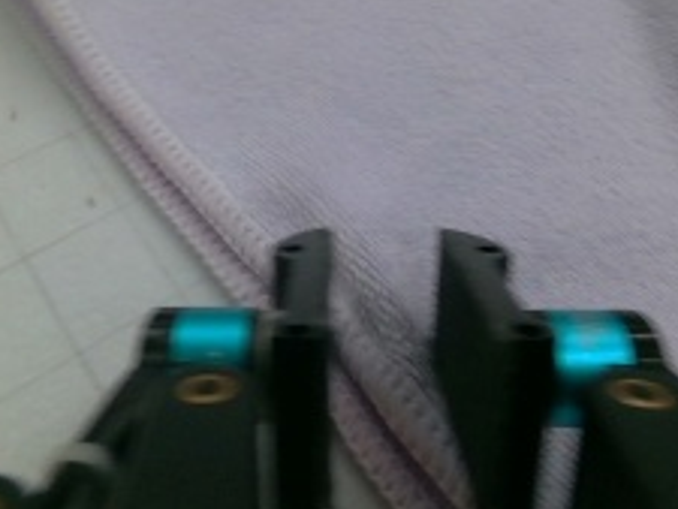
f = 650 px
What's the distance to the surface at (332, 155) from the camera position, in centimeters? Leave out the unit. 13.5
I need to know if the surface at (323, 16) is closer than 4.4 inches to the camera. no
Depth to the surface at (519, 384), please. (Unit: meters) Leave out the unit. 0.074
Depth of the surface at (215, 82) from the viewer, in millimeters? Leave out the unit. 147
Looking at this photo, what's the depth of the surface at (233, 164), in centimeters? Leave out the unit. 13.4
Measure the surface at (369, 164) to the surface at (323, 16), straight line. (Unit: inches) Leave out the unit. 1.9
